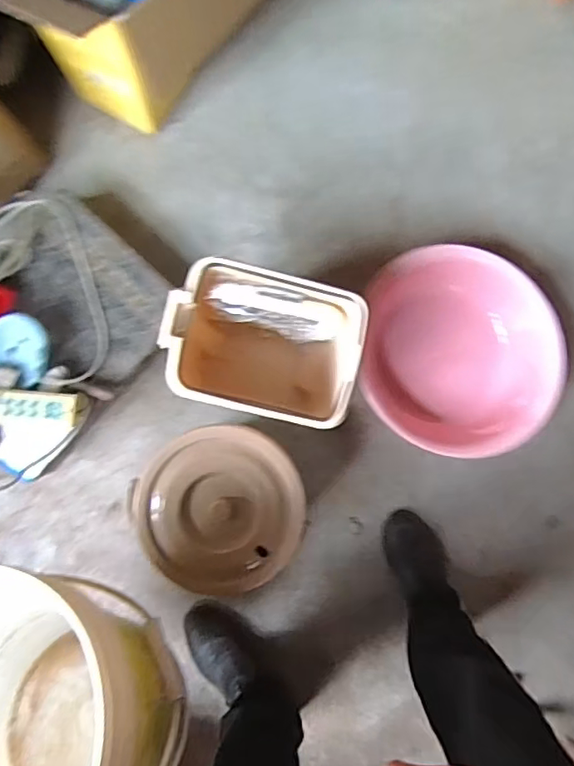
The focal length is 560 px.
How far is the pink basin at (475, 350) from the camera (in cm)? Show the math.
Opposite edges: (463, 245), (463, 458)
True span ~ 40.3 cm
Span in the image = 458 - 245 = 213 px
Distance = focal length * true span / span in the image = 560 * 40.3 / 213 = 106.0 cm
